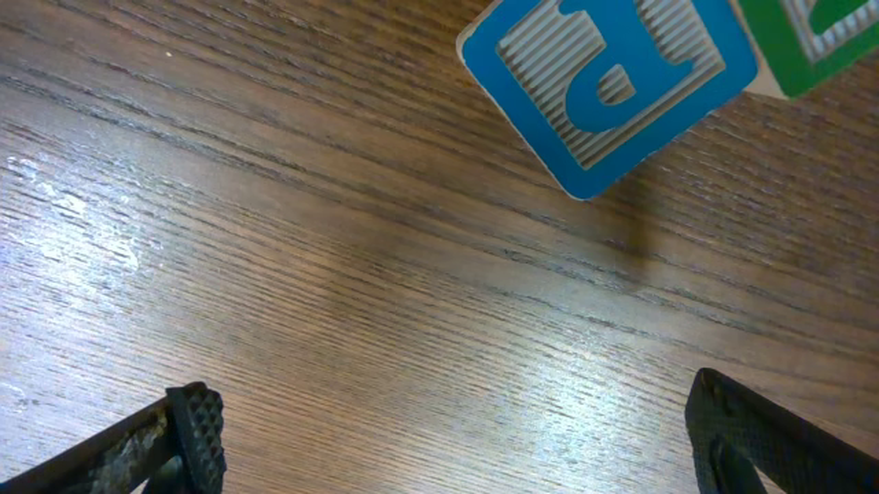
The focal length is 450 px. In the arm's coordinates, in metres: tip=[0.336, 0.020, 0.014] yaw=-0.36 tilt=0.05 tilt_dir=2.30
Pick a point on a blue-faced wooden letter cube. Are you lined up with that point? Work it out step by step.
Blue-faced wooden letter cube: at (602, 73)
Where the gripper would land: (441, 337)
Error right in the image ≈ 0.023 m
Error up in the image ≈ 0.067 m
Image right, in the arm's axes = (cos(yaw), sin(yaw)) = (cos(-0.36), sin(-0.36)) = (0.936, -0.352)
Image up, in the arm's axes = (-sin(yaw), cos(yaw)) = (0.352, 0.936)
Move = error right × image right + error up × image up = 0.023 × (0.936, -0.352) + 0.067 × (0.352, 0.936) = (0.045, 0.055) m
Goal = tip + move = (0.336, 0.020) + (0.045, 0.055) = (0.381, 0.075) m
Distance to move = √(0.045² + 0.055²) = 0.071 m
Lined up (within 0.02 m)? 0.071 ≥ 0.02, so no
